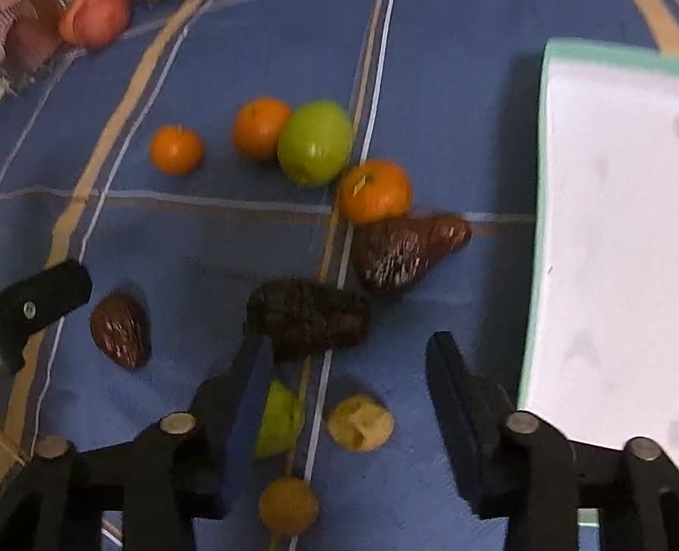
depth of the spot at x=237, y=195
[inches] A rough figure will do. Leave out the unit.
10
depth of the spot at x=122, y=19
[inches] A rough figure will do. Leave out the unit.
15
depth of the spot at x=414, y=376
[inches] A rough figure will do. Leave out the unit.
7
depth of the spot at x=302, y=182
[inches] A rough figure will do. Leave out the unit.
9
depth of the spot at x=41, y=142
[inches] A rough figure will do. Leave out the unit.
14
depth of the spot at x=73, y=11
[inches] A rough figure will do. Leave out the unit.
15
